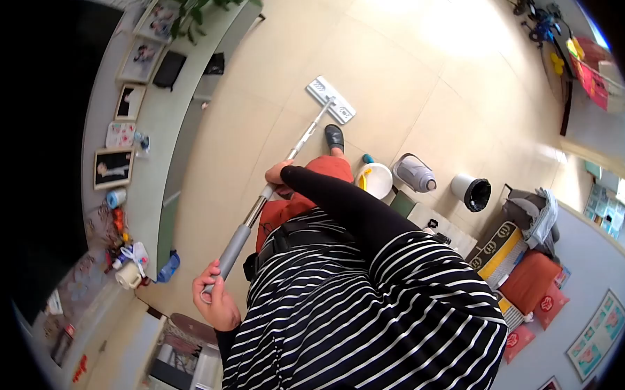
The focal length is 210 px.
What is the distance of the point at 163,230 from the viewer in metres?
1.097

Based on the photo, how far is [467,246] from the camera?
3.600 feet

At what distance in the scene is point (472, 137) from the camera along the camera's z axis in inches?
48.98

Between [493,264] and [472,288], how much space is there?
5.570 feet

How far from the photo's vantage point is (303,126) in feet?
3.998

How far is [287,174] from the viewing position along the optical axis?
0.514m

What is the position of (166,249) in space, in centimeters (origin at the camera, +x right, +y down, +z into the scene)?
(-103.8, 36.4, 121.5)

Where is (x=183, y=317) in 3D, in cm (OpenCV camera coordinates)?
(-143.9, 131.3, 174.1)

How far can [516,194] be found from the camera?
118.6 cm

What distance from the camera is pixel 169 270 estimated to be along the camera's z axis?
1.333 metres

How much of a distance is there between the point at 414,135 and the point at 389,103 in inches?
10.84

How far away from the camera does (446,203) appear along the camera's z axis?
142.6 cm

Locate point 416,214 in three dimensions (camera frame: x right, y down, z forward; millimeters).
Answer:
(523, 94, 984)

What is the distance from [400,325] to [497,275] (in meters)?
1.855

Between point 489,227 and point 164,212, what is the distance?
2.409m

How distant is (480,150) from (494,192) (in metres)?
0.432

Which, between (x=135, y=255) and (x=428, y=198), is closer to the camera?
(x=135, y=255)

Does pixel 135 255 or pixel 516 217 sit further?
pixel 516 217

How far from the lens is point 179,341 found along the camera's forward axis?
187.5 centimetres

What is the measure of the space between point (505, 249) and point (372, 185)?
4.137 ft

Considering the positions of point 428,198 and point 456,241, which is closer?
point 456,241
